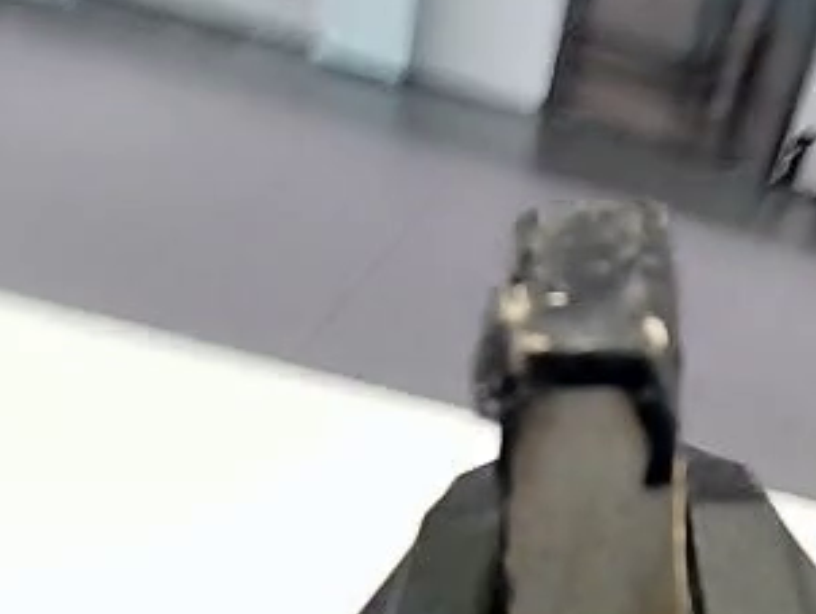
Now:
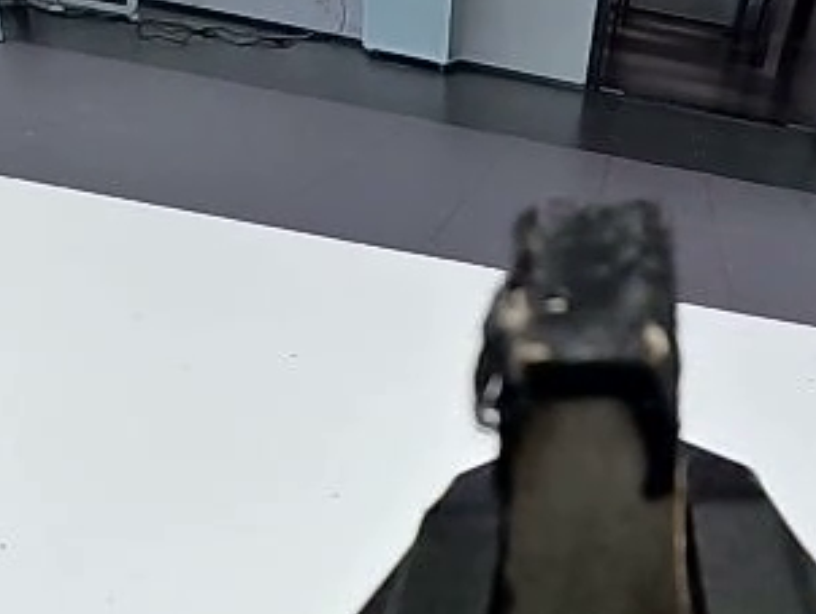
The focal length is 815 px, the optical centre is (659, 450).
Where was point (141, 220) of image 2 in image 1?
[168, 393]
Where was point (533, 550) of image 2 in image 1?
on the gripper
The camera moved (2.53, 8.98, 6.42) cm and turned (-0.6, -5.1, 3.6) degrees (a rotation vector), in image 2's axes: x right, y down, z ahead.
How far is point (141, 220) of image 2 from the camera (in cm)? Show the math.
In image 1: (168, 393)
Lens distortion: small
With the camera's turn undone = (168, 393) rotated by (0.6, 5.1, -3.6) degrees = (259, 415)
Shift in y = 415 - 220 = 195 px
Pixels from centre = 415 - 450 = -35 px
Depth = (focal length × move down - pixels from centre × move ahead) / shift = (815 × 8.98 - (-35) × 6.42) / 195 = (7318.7 - (-224.7)) / 195 = 7543.4 / 195 = 38.7 cm
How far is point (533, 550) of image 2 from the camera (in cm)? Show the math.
In image 1: it moves with the camera, so can't triangulate
Estimated depth ≈ 6.2 cm
